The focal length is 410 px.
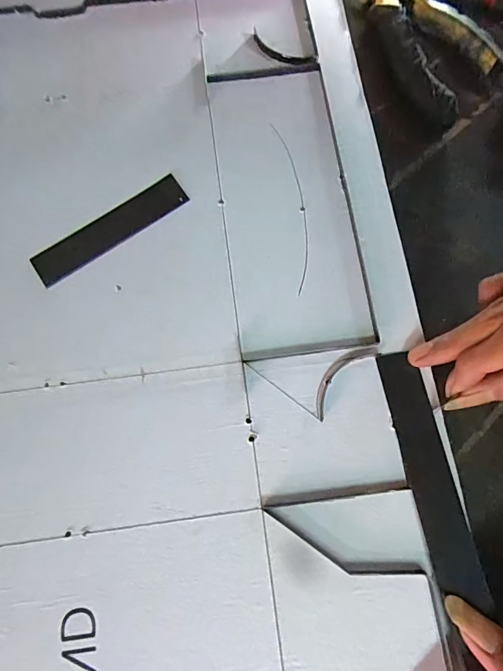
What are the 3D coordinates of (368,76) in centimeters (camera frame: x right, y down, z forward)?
(8.6, -19.0, 30.4)

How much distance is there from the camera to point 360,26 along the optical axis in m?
0.31

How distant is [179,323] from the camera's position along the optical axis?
0.25 metres

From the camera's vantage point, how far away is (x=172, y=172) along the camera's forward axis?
10.79 inches

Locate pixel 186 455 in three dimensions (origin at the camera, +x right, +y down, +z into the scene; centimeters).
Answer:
(-3.6, 6.7, 23.1)

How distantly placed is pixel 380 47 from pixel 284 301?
8.33 inches

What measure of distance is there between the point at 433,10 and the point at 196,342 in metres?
0.31

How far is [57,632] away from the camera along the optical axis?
0.21m

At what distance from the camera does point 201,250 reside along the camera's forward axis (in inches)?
10.24

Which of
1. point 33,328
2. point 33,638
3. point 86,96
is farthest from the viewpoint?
point 86,96

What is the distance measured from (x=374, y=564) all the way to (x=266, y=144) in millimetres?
263

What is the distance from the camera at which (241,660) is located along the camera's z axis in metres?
0.21

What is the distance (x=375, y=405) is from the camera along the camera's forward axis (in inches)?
9.29

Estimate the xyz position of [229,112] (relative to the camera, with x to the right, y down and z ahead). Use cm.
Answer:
(-1.5, -15.3, 28.5)

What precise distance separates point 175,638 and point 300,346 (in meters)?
0.16

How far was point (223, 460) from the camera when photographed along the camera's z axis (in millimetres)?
229

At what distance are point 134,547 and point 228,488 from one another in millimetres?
57

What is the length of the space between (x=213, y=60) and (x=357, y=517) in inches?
12.33

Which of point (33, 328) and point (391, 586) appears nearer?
point (391, 586)

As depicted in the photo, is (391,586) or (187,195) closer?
(391,586)

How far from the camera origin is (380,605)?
211 millimetres

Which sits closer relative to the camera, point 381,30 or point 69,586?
point 69,586

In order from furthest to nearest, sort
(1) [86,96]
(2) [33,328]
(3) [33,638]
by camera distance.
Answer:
1. (1) [86,96]
2. (2) [33,328]
3. (3) [33,638]
